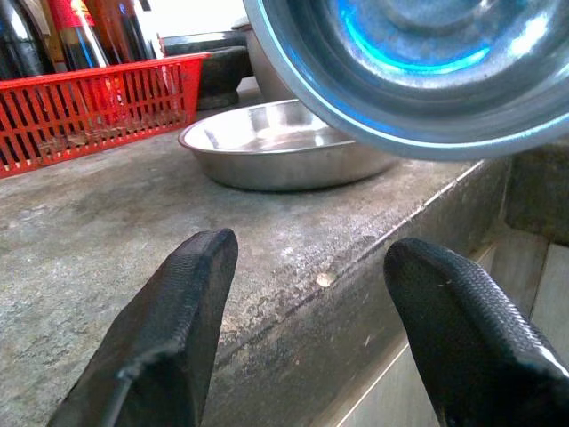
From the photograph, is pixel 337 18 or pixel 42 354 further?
pixel 337 18

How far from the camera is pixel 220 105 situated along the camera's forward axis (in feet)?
1.904

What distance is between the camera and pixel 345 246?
169 mm

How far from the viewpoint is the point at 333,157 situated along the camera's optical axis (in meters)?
0.214

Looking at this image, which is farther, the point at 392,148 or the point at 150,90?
the point at 150,90

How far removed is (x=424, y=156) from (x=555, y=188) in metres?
0.194

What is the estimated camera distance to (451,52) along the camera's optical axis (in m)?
0.157

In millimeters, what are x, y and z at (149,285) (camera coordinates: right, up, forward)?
(-27, -14, 71)

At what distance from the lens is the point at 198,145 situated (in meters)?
0.277

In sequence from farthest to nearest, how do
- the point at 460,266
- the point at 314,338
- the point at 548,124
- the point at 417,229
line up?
the point at 417,229, the point at 314,338, the point at 548,124, the point at 460,266

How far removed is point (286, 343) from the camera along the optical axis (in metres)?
0.139

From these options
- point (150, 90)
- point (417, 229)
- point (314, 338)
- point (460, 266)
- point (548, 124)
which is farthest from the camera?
point (150, 90)

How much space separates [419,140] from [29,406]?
0.518 feet

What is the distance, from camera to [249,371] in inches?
5.03

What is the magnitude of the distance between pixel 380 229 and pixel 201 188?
0.448 feet

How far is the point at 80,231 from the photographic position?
21.7cm

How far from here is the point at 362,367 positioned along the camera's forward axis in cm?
19.4

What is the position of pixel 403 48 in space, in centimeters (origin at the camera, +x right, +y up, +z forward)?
(5.2, 7.4, 16.2)

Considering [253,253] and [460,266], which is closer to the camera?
[460,266]

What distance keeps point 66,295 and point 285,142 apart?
201 millimetres

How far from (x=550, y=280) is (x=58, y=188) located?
16.91 inches

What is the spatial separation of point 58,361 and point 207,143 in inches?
7.83

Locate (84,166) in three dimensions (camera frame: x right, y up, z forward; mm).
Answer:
(-198, 45, 352)
